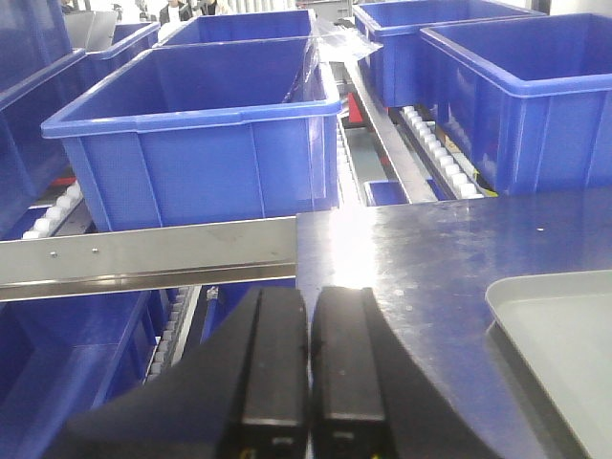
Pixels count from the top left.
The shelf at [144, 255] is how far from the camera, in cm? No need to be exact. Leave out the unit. 66
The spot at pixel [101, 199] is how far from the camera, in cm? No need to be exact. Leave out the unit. 61
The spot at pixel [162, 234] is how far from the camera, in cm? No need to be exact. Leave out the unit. 64
